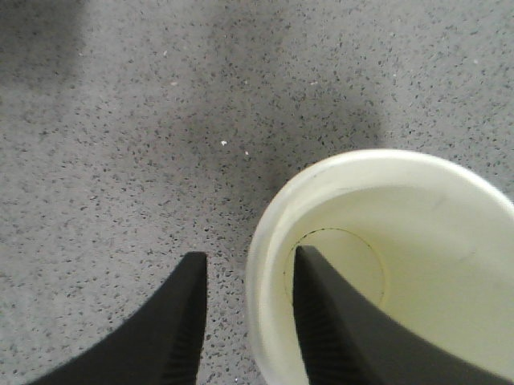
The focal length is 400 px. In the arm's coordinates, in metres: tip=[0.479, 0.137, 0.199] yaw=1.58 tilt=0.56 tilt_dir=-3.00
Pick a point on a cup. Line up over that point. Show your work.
Cup: pixel (409, 224)
Spot straight below the gripper: (248, 275)
Offset right in the image ≈ 0.063 m
Offset up in the image ≈ 0.018 m
Image right, in the arm's axes = (cos(yaw), sin(yaw)) = (cos(1.58), sin(1.58)) = (-0.009, 1.000)
Image up, in the arm's axes = (-sin(yaw), cos(yaw)) = (-1.000, -0.009)
Move = offset right × image right + offset up × image up = 0.063 × (-0.009, 1.000) + 0.018 × (-1.000, -0.009) = (-0.019, 0.063) m
Goal = tip + move = (0.479, 0.137) + (-0.019, 0.063) = (0.460, 0.200) m
Length of the move = √((-0.019)² + 0.063²) = 0.066 m
Lined up to begin with (within 0.02 m)? 0.066 ≥ 0.02, so no
